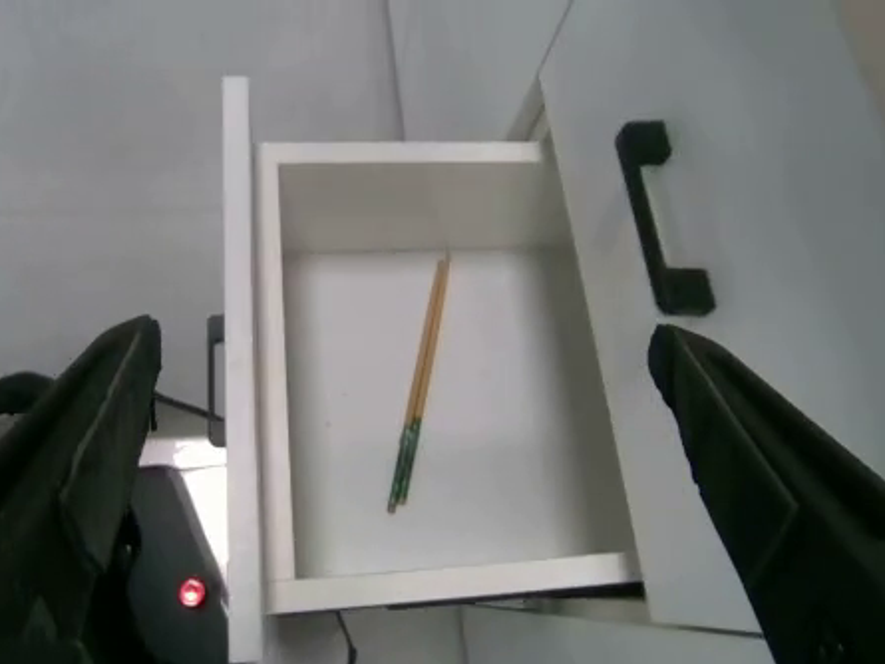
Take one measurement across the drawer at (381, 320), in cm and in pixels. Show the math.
Real span ≈ 33.1 cm
Opposite edges: (349, 143), (432, 601)
Span in pixels = sqrt((432 - 349)^2 + (601 - 143)^2) = 465 px
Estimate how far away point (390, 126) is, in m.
1.068
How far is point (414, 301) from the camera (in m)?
0.597
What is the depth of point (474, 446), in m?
0.554
